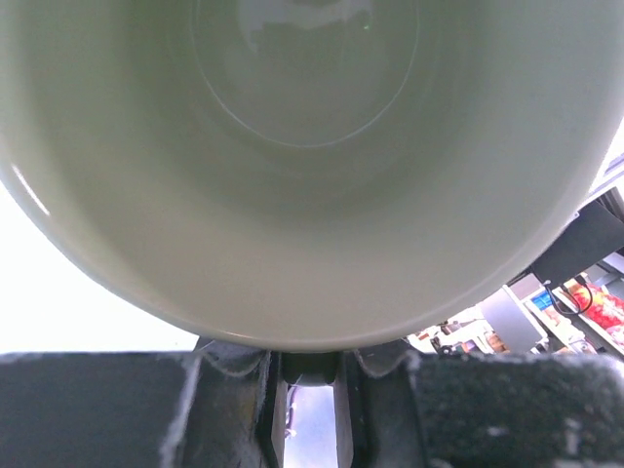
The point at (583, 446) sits 2.9 centimetres from the camera.
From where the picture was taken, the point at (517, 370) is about 3.2 centimetres away.
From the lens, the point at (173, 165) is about 11.0 centimetres away.
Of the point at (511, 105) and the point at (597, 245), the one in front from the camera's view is the point at (511, 105).
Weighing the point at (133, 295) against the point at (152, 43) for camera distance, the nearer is the point at (133, 295).
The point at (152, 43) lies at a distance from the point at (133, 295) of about 8.3 centimetres.
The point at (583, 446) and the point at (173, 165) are 10.9 centimetres apart.
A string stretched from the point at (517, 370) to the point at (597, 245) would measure 99.6 centimetres.
